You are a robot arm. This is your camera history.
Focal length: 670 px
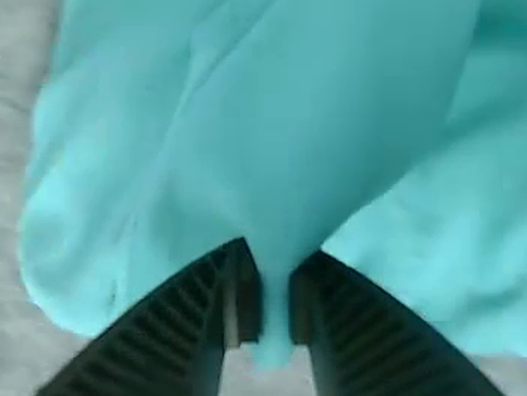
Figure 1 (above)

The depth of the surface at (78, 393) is 9.4 centimeters.
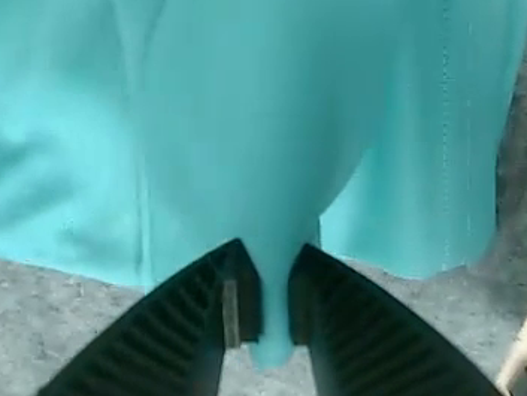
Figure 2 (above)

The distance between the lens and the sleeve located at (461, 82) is 18.3 centimeters.
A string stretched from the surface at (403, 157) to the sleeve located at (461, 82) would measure 2.6 centimeters.
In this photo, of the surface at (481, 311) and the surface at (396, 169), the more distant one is the surface at (481, 311).
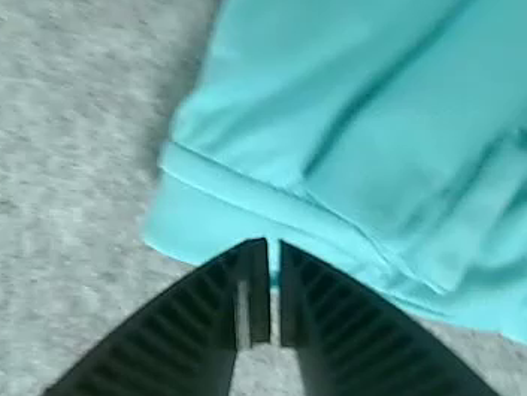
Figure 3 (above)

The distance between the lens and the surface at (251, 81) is 18.9 centimeters.
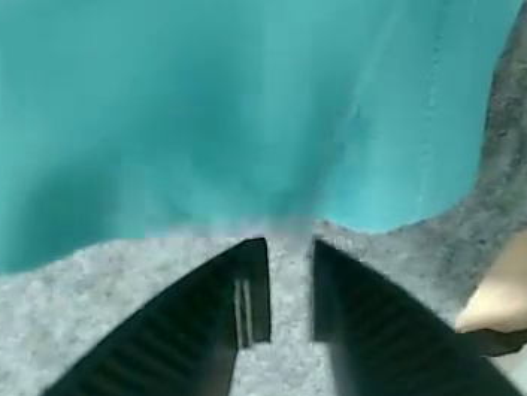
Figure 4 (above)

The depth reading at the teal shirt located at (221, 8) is 12.9 centimeters.
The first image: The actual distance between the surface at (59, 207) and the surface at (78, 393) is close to 11.9 centimeters.
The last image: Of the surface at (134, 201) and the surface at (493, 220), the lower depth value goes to the surface at (134, 201).
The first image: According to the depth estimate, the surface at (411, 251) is 20.0 centimeters from the camera.
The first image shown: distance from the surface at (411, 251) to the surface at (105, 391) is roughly 12.4 centimeters
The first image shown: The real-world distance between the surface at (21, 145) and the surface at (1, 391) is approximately 10.2 centimeters.
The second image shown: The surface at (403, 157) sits 18.9 centimeters from the camera.
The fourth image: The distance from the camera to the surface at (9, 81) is 13.0 centimeters.
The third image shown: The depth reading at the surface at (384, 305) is 11.1 centimeters.
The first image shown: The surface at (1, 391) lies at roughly 27.2 centimeters from the camera.
